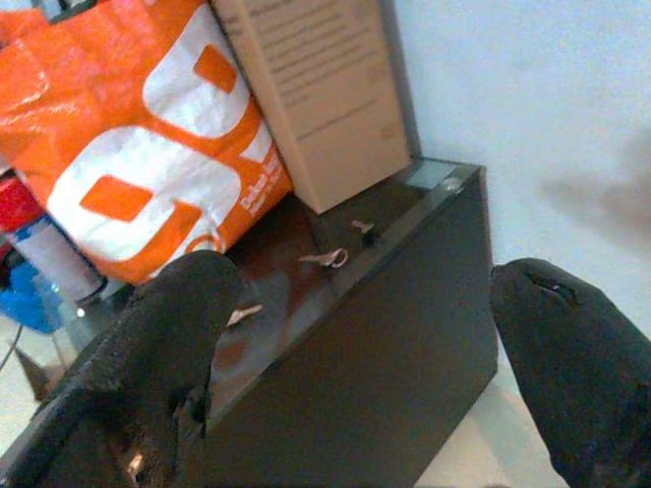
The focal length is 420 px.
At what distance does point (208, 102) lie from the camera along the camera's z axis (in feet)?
1.673

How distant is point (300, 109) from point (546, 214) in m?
0.368

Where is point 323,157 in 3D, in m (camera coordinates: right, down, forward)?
(-0.009, -0.116, 0.564)

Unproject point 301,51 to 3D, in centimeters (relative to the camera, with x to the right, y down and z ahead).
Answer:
(-3.4, -22.7, 49.3)

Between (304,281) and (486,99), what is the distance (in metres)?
0.335

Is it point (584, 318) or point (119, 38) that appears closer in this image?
point (584, 318)

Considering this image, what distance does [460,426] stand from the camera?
820 mm

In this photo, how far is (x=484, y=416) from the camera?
81.9cm

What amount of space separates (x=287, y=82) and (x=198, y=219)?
0.203 meters

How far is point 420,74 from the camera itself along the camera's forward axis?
1.929 feet

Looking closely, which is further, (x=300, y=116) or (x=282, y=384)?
(x=300, y=116)

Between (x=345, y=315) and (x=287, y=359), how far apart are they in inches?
3.35

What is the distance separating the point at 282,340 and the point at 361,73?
1.143 ft

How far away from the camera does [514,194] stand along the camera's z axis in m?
0.601

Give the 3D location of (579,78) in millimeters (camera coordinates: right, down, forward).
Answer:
(272, -179, 454)

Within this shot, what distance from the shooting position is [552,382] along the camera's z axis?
0.250ft

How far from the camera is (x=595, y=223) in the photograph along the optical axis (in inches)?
21.13

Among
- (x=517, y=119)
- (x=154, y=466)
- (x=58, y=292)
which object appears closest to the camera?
(x=154, y=466)

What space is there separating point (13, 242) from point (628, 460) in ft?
2.222

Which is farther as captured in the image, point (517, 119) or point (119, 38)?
point (517, 119)

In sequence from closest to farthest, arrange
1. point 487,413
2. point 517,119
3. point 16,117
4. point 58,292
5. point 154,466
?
point 154,466 → point 16,117 → point 517,119 → point 58,292 → point 487,413

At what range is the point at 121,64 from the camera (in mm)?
445

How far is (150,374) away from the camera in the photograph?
63 millimetres
